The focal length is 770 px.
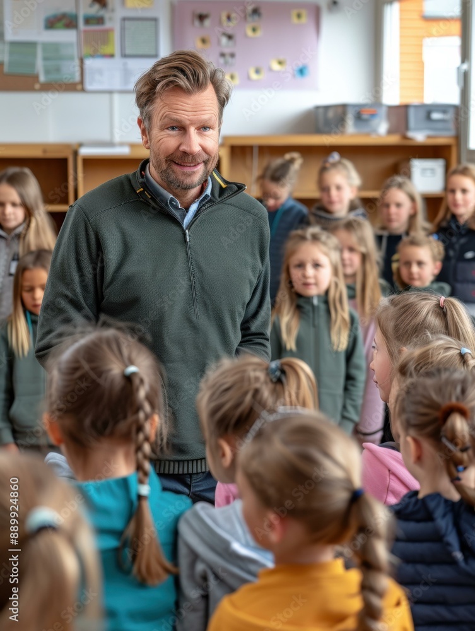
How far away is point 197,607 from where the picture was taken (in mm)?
1173

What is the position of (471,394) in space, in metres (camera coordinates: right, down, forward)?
(0.39, 0.13, 1.28)

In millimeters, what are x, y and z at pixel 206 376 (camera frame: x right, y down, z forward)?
(-64, 126, 1591)

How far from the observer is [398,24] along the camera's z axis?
5754 millimetres

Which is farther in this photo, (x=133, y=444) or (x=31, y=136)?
(x=31, y=136)

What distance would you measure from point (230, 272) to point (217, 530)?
683 millimetres

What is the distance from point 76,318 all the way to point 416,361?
0.69 m

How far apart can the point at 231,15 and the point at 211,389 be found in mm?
5019

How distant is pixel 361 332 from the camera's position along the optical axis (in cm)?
330

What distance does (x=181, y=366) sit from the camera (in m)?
1.62

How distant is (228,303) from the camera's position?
66.6 inches

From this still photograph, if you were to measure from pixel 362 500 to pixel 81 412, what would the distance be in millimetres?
477

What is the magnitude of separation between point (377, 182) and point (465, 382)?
4759 millimetres

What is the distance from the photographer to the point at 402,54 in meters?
5.77

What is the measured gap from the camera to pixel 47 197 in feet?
18.4

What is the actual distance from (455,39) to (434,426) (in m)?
4.78

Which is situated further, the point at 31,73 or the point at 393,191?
the point at 31,73

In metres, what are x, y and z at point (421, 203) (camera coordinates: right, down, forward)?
(1.09, -0.66, 4.55)

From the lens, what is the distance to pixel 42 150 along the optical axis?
212 inches

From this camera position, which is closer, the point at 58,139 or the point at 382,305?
the point at 382,305

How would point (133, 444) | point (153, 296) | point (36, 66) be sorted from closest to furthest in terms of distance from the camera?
point (133, 444) < point (153, 296) < point (36, 66)

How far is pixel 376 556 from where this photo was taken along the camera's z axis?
37.2 inches

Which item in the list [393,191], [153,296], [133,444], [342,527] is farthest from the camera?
[393,191]
